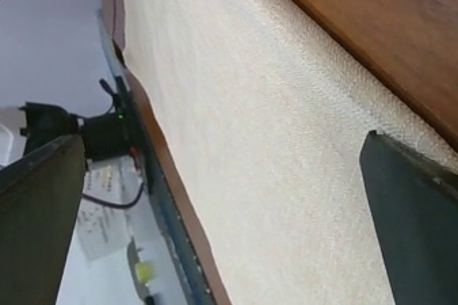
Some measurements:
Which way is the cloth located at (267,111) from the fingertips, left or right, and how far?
Right: 1.8 centimetres.
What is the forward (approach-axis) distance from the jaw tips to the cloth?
Around 5.3 centimetres.
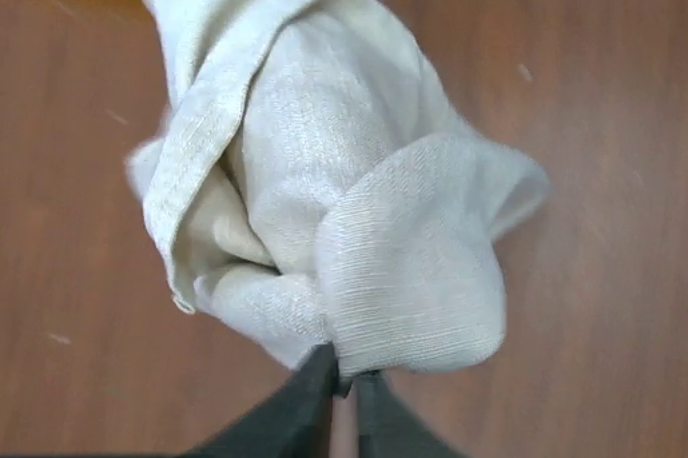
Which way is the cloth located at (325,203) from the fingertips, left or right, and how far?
Left: 0.7 centimetres.
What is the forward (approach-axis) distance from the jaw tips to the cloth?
Around 4.5 centimetres.
